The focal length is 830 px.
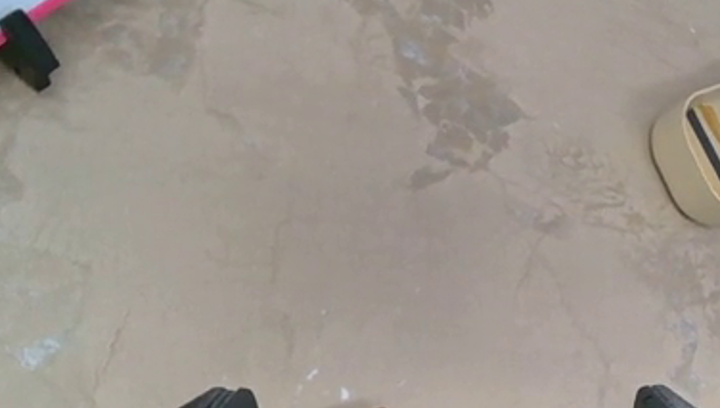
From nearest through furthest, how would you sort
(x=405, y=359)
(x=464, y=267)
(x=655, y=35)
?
1. (x=405, y=359)
2. (x=464, y=267)
3. (x=655, y=35)

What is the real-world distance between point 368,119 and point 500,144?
0.100 metres

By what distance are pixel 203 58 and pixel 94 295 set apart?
5.99 inches

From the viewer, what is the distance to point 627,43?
65.9 cm

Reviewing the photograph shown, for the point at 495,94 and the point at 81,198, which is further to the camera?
the point at 495,94

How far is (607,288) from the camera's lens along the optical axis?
22.37 inches

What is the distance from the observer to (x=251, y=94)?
1.652 feet

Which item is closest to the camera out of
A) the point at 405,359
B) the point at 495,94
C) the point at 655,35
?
the point at 405,359

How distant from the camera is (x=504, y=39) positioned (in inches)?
23.75

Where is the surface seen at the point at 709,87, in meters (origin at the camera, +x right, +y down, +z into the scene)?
(0.304, -0.102, 0.686)

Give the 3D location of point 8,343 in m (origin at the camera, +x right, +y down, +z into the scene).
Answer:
(-0.161, 0.066, 0.408)

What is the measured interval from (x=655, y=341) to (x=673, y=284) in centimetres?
5.2

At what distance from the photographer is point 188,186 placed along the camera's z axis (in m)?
0.469

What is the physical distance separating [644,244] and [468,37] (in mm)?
201

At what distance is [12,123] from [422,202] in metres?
0.231

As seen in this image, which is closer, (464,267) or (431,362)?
(431,362)

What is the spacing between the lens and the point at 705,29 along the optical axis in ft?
2.331

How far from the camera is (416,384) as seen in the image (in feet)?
1.586

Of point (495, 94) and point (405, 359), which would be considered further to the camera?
point (495, 94)

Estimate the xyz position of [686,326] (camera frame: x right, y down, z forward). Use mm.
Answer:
(246, 92, 587)

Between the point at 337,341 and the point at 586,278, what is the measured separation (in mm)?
196

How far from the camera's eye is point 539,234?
557mm

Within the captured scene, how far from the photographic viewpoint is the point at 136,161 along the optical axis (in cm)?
46.3
